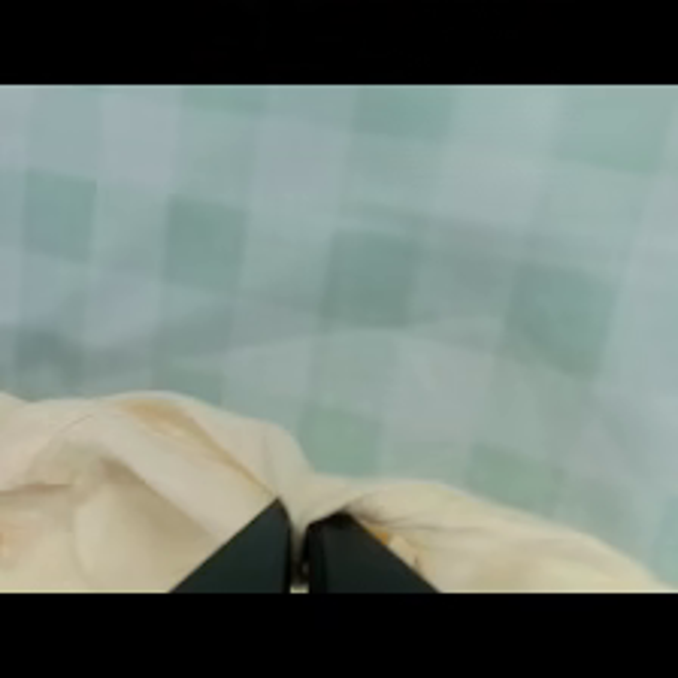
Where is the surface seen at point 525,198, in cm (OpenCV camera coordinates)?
(9.1, -7.0, 27.3)

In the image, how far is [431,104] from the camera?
0.276 m

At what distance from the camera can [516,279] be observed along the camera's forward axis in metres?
0.281

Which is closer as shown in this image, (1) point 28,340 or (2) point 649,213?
(2) point 649,213

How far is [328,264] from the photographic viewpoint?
0.996 feet

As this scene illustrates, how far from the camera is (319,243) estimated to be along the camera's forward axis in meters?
0.303

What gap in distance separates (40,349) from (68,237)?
0.204 ft

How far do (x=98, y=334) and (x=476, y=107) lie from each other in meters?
0.205

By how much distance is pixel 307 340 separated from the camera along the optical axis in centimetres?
31.5

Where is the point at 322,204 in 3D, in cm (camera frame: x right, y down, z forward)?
(1.2, -7.4, 29.8)

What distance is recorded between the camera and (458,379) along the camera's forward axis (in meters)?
0.298

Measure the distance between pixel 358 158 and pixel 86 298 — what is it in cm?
15.2

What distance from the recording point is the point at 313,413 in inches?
12.71

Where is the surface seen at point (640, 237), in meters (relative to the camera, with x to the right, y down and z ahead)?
(0.131, -0.053, 0.264)

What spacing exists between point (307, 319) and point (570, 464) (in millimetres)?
129

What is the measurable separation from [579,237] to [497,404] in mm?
74

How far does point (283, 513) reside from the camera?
17.7 centimetres

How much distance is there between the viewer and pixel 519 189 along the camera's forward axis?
273 millimetres

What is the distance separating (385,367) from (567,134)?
116 millimetres
